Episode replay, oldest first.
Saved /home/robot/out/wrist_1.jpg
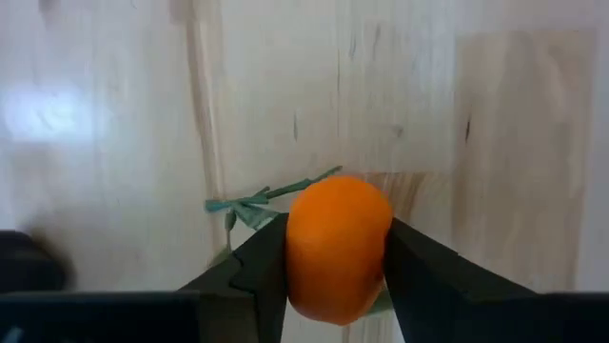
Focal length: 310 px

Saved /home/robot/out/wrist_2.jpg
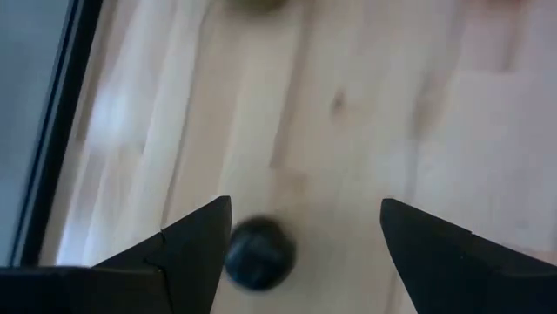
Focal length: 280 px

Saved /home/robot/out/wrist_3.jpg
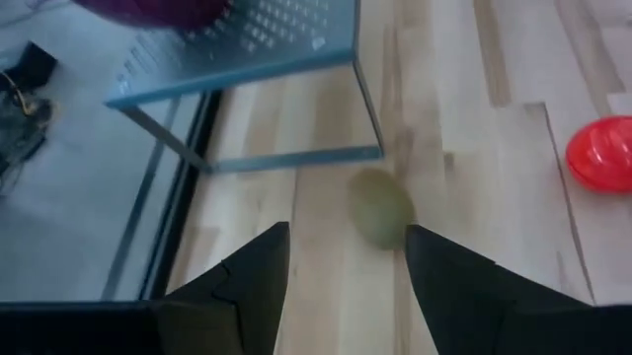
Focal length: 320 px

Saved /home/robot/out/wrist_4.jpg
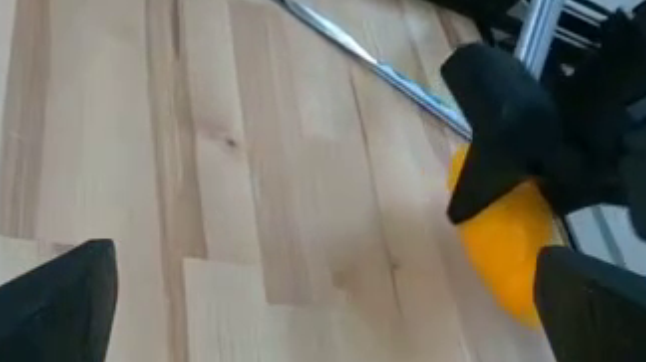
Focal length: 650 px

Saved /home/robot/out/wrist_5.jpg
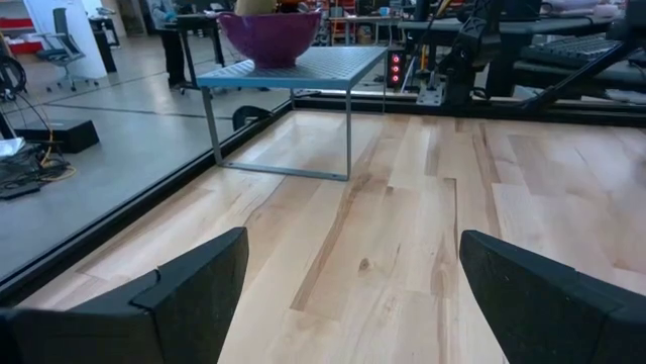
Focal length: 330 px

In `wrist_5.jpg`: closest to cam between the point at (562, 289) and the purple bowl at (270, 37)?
the point at (562, 289)
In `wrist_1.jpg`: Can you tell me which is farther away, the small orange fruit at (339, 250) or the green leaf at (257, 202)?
the green leaf
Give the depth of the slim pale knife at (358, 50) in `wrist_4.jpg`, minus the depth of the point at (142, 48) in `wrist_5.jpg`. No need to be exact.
-403cm
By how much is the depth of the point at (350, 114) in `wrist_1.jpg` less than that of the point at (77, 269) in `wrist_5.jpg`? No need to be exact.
29cm
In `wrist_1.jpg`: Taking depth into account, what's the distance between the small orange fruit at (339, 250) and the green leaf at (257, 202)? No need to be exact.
6cm
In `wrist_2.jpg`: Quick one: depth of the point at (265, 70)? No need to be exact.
26cm
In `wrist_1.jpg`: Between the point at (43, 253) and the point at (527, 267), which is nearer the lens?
the point at (527, 267)
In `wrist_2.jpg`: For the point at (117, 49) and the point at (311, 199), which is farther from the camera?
the point at (117, 49)
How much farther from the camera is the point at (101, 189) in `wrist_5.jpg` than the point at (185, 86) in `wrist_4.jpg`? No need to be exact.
151cm
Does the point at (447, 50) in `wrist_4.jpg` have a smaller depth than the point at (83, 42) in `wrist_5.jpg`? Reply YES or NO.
YES
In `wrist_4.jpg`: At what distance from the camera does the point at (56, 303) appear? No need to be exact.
8cm
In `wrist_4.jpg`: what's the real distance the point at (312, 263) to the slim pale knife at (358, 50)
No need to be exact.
19cm
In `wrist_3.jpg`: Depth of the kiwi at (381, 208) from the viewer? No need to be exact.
26cm
